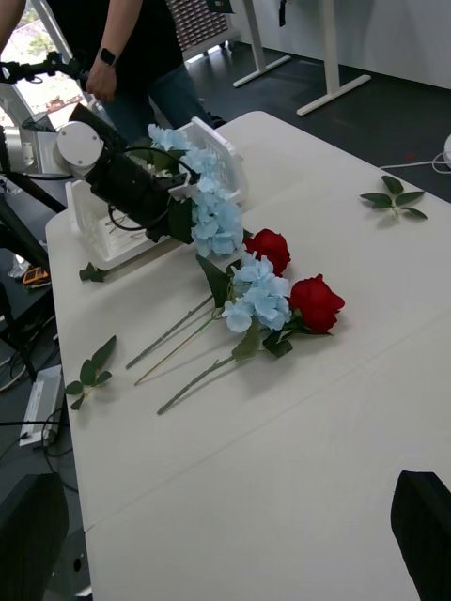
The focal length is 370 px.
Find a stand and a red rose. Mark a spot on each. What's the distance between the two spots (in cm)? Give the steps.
Stand: at (331, 66), depth: about 243.3 cm
Red rose: at (318, 307), depth: about 51.0 cm
Gap across the image: about 168.8 cm
Depth gap = 243.3 - 51.0 = 192.3 cm
Total distance = sqrt(gap across the image^2 + depth gap^2) = sqrt(168.8^2 + 192.3^2) = 255.9 cm
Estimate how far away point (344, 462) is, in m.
0.418
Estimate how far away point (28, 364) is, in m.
1.645
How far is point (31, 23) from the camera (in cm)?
339.2
